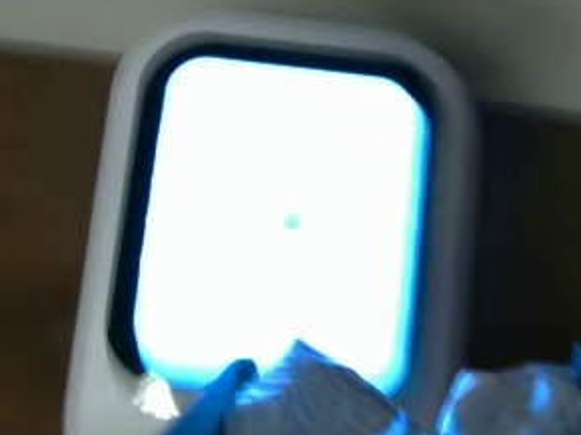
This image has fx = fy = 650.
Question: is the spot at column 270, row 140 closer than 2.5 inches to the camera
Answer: No.

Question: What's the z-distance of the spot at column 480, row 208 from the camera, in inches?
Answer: 9.2 inches from the camera.

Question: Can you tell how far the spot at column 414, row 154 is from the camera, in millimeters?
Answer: I'd say 148 millimeters.

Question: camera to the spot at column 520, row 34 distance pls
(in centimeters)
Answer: It's roughly 24.4 centimeters from the lens.

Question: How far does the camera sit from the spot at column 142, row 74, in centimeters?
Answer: About 15.3 centimeters from the camera.

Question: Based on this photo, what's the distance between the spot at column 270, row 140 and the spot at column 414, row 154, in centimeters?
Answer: Looks like 3.3 centimeters.

